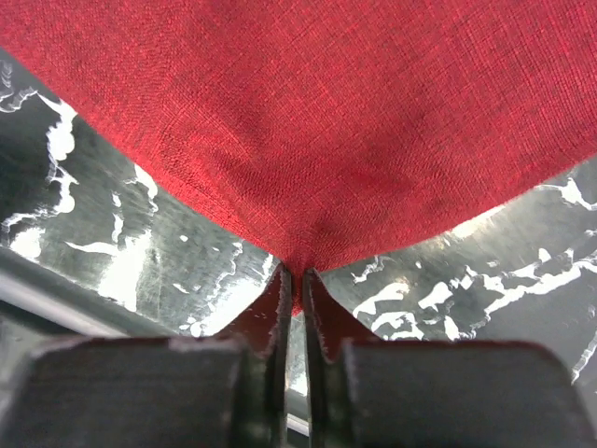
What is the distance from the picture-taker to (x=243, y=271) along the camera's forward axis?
0.154 metres

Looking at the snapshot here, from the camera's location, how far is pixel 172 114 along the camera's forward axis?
0.121 metres

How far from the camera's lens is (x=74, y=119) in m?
0.130

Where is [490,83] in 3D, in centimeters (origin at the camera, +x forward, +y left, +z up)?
(10.9, -5.6, 4.3)

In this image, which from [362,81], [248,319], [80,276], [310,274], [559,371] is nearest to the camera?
[559,371]

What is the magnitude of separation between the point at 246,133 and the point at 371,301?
8.5cm

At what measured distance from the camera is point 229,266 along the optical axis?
15.4 cm

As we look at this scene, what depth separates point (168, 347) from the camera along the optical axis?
33mm

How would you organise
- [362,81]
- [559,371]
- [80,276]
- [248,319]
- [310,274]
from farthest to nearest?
[80,276] → [310,274] → [362,81] → [248,319] → [559,371]

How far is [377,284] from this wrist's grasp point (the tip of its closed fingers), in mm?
33

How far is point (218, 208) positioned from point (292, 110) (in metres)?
0.045

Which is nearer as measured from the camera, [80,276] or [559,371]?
[559,371]

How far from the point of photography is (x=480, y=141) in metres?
0.116

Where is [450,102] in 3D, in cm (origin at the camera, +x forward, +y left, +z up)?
(11.2, -4.6, 3.9)

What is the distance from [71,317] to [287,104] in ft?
0.495

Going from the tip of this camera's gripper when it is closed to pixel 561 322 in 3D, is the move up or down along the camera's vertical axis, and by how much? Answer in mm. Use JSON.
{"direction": "down", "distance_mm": 20}

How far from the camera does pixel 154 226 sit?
148mm

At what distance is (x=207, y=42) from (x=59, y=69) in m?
0.051

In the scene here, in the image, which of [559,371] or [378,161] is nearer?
[559,371]

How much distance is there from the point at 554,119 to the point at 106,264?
17.7cm

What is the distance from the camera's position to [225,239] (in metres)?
0.148

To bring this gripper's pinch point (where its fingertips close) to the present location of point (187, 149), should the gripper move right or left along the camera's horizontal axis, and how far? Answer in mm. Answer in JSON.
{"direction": "left", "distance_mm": 38}

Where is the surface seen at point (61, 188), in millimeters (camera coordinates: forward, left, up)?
(143, 96, 16)

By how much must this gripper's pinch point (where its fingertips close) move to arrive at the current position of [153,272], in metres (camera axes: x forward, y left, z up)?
(0.010, 0.063, 0.000)

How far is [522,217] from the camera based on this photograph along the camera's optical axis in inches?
5.15

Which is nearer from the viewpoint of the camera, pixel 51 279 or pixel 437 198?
pixel 437 198

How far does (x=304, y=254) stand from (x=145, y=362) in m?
0.108
